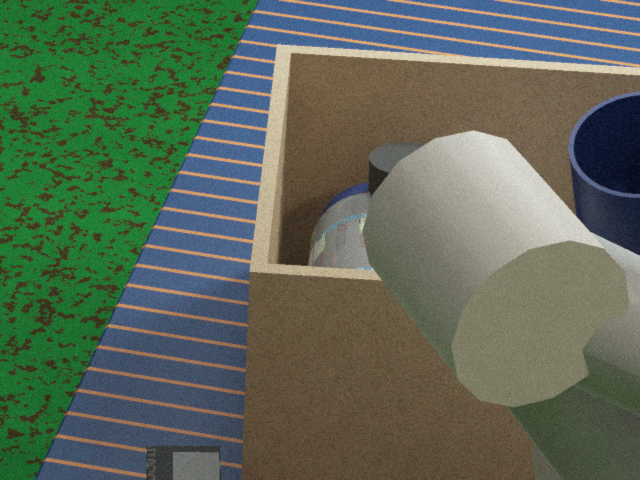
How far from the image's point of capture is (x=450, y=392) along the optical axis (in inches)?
64.36

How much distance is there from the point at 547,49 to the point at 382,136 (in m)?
0.363

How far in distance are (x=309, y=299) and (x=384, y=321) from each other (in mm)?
45

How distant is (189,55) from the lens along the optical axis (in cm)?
351.3

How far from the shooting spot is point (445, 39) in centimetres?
216.7

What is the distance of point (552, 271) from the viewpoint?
4.254ft

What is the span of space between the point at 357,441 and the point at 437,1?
64.2 centimetres

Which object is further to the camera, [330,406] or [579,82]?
[579,82]

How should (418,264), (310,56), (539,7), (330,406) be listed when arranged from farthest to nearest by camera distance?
(539,7)
(310,56)
(330,406)
(418,264)

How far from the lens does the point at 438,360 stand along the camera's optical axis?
1622 mm

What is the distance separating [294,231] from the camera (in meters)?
1.879

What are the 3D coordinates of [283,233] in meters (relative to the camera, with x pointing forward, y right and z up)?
(1.880, -0.025, 0.004)

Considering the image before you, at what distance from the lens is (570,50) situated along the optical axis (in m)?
2.162

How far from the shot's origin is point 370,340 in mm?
1617

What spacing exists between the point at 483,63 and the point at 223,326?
0.243 m

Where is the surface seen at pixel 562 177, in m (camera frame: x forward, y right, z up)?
(1.845, 0.160, 0.041)

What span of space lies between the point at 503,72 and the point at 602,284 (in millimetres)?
505

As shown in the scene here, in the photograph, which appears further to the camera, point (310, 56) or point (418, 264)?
point (310, 56)

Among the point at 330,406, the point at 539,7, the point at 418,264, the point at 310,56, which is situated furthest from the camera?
the point at 539,7

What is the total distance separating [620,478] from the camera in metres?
1.418

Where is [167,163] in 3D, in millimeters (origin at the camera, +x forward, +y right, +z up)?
(3302, -180, 90)

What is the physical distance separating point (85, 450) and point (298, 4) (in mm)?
587

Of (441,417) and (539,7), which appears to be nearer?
(441,417)
